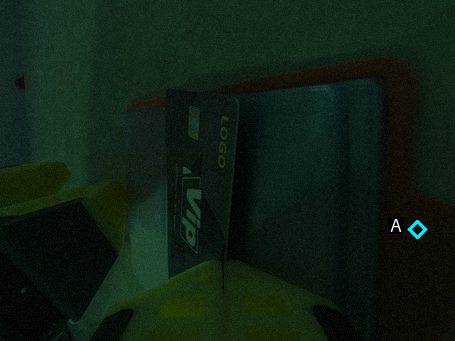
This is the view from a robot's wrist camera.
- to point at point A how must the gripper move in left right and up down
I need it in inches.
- right: 1.7 inches, up: 1.3 inches
